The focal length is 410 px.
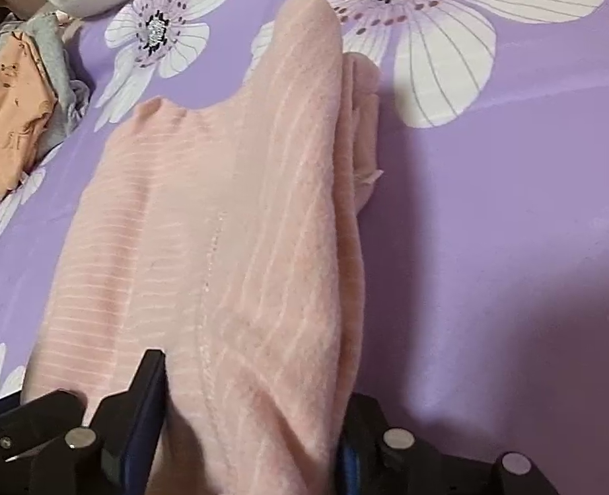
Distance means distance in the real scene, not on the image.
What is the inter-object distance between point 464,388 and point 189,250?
0.363 ft

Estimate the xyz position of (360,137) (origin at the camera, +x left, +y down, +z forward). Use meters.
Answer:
(-0.022, -0.041, 0.147)

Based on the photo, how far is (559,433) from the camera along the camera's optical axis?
0.278 ft

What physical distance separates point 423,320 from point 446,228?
32 mm

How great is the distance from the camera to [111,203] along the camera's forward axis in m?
0.19

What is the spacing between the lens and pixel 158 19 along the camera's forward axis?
15.14 inches

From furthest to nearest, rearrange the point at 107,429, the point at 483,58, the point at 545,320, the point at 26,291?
the point at 26,291
the point at 483,58
the point at 545,320
the point at 107,429

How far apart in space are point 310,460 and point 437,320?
0.06 meters

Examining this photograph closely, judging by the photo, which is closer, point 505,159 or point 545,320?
point 545,320

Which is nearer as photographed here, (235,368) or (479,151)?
(235,368)

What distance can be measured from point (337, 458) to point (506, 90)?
0.14 metres

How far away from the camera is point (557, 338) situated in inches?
3.80

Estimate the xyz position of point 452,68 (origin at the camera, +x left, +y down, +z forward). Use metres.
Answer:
(-0.068, -0.079, 0.160)

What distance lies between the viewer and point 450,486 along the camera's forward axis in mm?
72

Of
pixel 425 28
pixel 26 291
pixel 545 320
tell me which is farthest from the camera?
pixel 26 291

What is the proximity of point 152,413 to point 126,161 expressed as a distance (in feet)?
0.51

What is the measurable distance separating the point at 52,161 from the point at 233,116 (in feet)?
1.38

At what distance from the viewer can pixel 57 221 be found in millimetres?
341

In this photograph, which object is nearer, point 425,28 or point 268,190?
point 268,190

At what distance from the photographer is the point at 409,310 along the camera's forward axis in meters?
0.12

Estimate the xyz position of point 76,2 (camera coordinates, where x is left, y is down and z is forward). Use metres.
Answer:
(0.290, -0.336, 0.409)

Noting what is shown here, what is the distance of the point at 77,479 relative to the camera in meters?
0.06

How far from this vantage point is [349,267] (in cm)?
10.7
